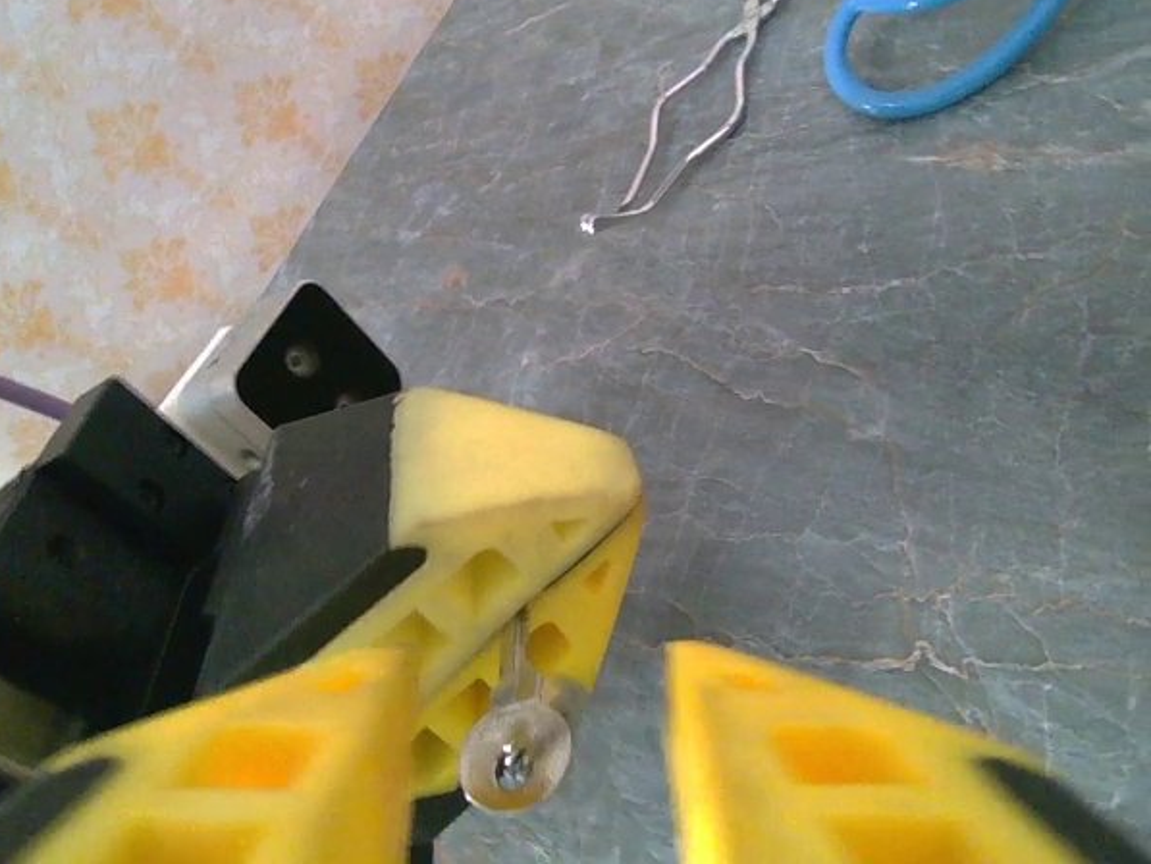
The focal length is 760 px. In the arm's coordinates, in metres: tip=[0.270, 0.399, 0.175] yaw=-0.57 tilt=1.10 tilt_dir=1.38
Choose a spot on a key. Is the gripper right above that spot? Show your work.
Key: at (515, 764)
Going straight down, the gripper lands at: (878, 754)
Offset right in the image ≈ -0.023 m
Offset up in the image ≈ -0.007 m
Image right, in the arm's axes = (cos(yaw), sin(yaw)) = (cos(-0.57), sin(-0.57)) = (0.842, -0.540)
Image up, in the arm's axes = (-sin(yaw), cos(yaw)) = (0.540, 0.842)
Move = offset right × image right + offset up × image up = -0.023 × (0.842, -0.540) + (-0.007) × (0.540, 0.842) = (-0.023, 0.007) m
Goal = tip + move = (0.270, 0.399) + (-0.023, 0.007) = (0.247, 0.406) m
Length of the move = √((-0.023)² + 0.007²) = 0.024 m
Lined up (within 0.02 m)? 0.024 ≥ 0.02, so no
